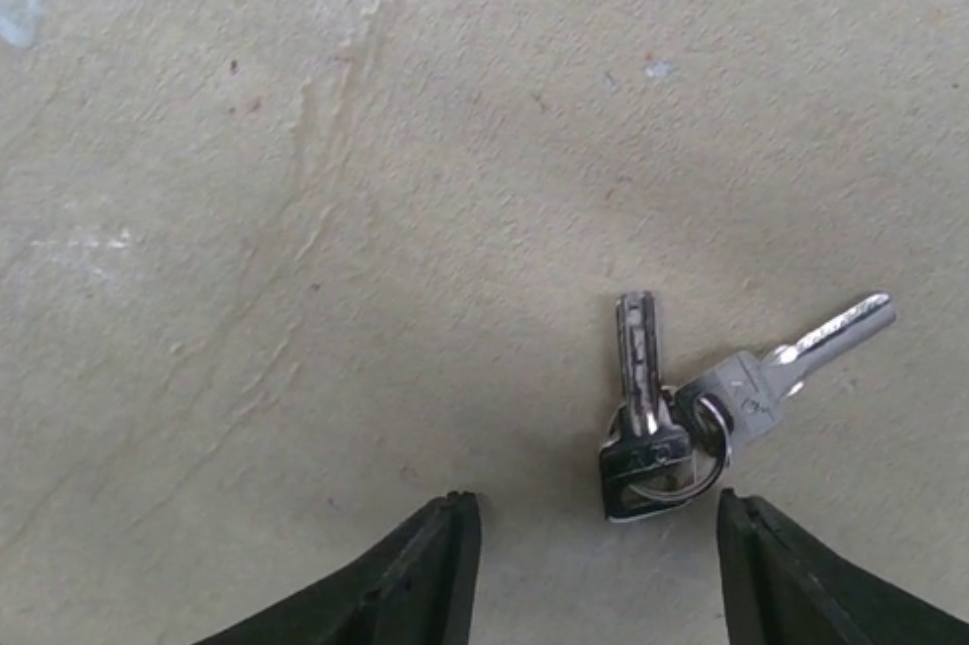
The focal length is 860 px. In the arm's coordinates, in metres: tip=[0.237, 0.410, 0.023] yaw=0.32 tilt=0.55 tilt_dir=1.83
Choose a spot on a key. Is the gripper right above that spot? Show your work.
Key: pixel (750, 384)
Spot straight below the gripper: (599, 490)
Gap right in the image ≈ 0.027 m
Gap up in the image ≈ 0.017 m
Image right, in the arm's axes = (cos(yaw), sin(yaw)) = (cos(0.32), sin(0.32)) = (0.949, 0.315)
Image up, in the arm's axes = (-sin(yaw), cos(yaw)) = (-0.315, 0.949)
Move = gap right · image right + gap up · image up = 0.027 · (0.949, 0.315) + 0.017 · (-0.315, 0.949) = (0.020, 0.025) m
Goal = tip + move = (0.237, 0.410) + (0.020, 0.025) = (0.257, 0.435) m
Length of the move = √(0.020² + 0.025²) = 0.032 m
Lined up (within 0.02 m)? 0.032 ≥ 0.02, so no
